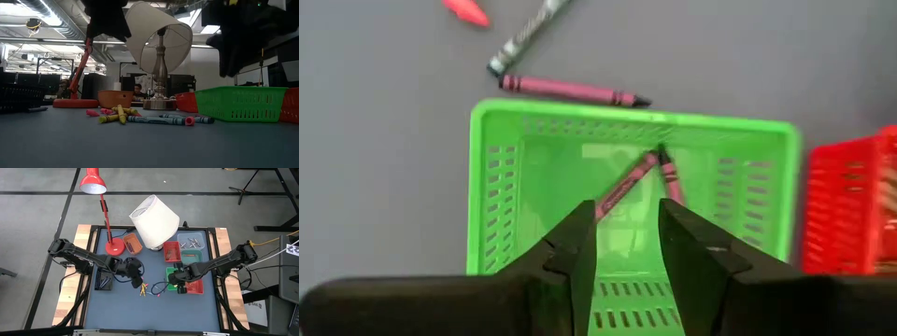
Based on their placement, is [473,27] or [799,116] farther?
[799,116]

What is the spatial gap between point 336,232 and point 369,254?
0.072 ft

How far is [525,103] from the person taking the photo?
0.127 metres

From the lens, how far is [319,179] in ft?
0.553

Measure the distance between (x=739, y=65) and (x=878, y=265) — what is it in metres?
0.179

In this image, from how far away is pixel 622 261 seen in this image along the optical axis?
19.5 centimetres

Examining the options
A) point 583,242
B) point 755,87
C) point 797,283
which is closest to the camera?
point 797,283

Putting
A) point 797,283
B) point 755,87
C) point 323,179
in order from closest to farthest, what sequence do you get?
point 797,283 → point 323,179 → point 755,87

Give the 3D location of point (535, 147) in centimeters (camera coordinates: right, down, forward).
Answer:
(-3.7, -1.2, 18.2)

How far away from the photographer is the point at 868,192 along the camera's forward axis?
0.159m

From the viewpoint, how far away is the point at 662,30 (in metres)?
0.190

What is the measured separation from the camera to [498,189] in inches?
5.93

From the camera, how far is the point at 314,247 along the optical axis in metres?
0.170

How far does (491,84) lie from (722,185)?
156mm

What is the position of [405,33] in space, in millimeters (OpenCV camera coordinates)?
(-108, -76, 170)

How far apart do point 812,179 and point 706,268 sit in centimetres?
18.4

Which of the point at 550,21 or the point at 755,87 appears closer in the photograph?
the point at 550,21

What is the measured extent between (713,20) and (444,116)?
0.178m

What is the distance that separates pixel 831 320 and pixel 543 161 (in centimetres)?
16.1

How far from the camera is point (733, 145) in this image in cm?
17.5

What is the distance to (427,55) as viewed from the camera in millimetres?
172

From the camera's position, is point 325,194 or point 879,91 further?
point 879,91

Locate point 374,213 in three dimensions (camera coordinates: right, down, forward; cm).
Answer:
(-12.8, 2.6, 17.3)
